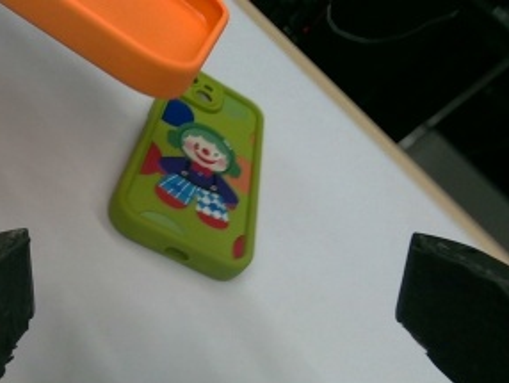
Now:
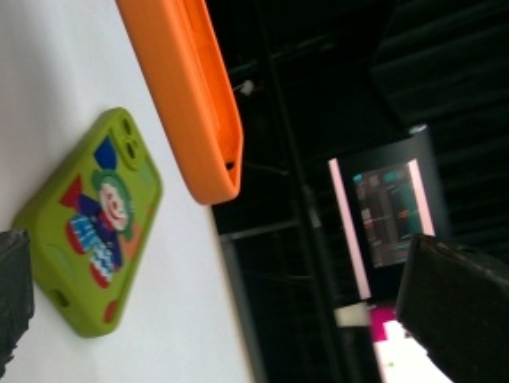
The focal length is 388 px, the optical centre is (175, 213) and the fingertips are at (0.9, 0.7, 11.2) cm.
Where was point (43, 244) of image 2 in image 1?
[134, 215]
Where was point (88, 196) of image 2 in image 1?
[170, 156]
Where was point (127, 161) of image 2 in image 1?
[204, 107]
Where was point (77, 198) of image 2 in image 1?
[158, 162]
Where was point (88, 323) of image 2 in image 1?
[218, 266]
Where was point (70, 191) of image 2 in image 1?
[148, 159]
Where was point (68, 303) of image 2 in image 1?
[187, 255]
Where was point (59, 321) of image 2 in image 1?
[188, 272]
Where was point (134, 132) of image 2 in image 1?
[202, 78]
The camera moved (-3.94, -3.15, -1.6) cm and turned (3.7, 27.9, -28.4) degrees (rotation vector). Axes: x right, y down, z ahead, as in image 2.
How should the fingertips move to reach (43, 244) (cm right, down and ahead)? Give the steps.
Match in image 1: (134, 215)
Lens distortion: small
Without the rotation = (134, 215) rotated by (-3.7, -27.9, 28.4) degrees = (-79, 166)
Shift in x = -79 - 43 = -122 px
Pixels from centre = -79 - 175 = -254 px
Depth = (focal length * move right - pixels from centre * move ahead) / shift = (388 * (-3.94) - (-254) * (-1.6)) / (-122) = (-1528.72 - 406.4) / (-122) = -1935.12 / (-122) = 15.9 cm
Right of the camera = (x - centre x) * depth / focal length = (43 - 175) * 15.9 / 388 = -5.4 cm
Down from the camera = (y - centre y) * depth / focal length = (244 - 213) * 15.9 / 388 = 1.3 cm
From the fingertips = (right, down, depth) - fingertips = (-5.4, 1.3, 15.9) - (0.9, 0.7, 11.2) = (-6.3, 0.6, 4.7) cm
If I closed now, would that point be between the fingertips? no
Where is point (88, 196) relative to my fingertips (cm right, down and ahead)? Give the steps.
Match in image 1: (170, 156)
Lens distortion: small
Without the rotation = (170, 156) rotated by (-3.7, -27.9, 28.4) degrees = (0, 131)
Shift in x = 0 - 88 = -88 px
Pixels from centre = 0 - 175 = -175 px
Depth = (focal length * move right - pixels from centre * move ahead) / shift = (388 * (-3.94) - (-175) * (-1.6)) / (-88) = (-1528.72 - 280) / (-88) = -1808.72 / (-88) = 20.6 cm
Right of the camera = (x - centre x) * depth / focal length = (88 - 175) * 20.6 / 388 = -4.6 cm
Down from the camera = (y - centre y) * depth / focal length = (196 - 213) * 20.6 / 388 = -0.9 cm
From the fingertips = (right, down, depth) - fingertips = (-4.6, -0.9, 20.6) - (0.9, 0.7, 11.2) = (-5.5, -1.6, 9.4) cm
If I closed now, would that point be between the fingertips? no
